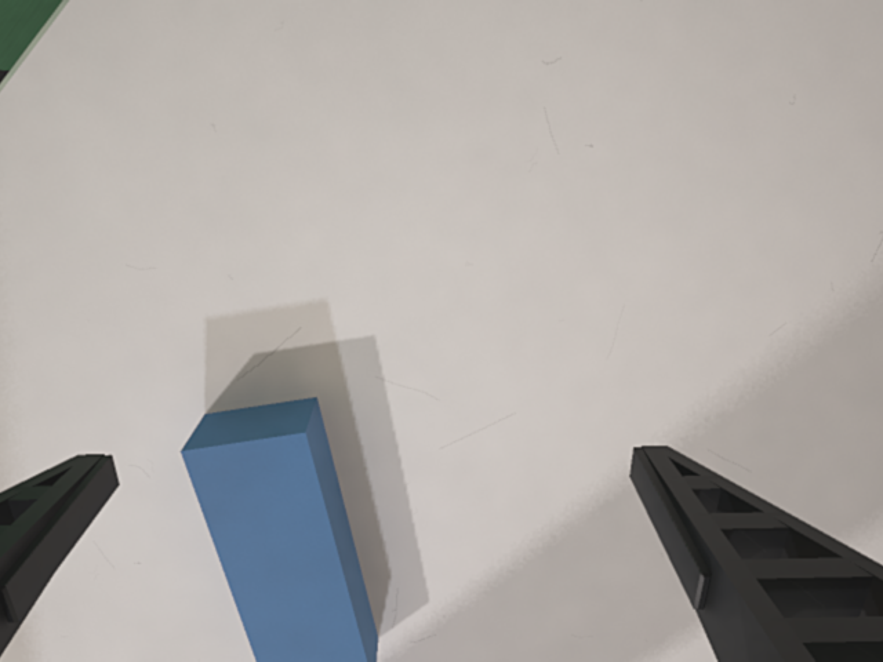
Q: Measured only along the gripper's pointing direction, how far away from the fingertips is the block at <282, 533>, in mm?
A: 66 millimeters
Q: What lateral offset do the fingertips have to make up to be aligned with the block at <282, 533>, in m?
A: 0.037 meters left
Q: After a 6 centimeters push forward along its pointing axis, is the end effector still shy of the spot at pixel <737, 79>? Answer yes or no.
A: Yes
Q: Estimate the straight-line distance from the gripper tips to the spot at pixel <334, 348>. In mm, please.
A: 94 millimeters
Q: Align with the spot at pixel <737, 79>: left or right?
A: Right
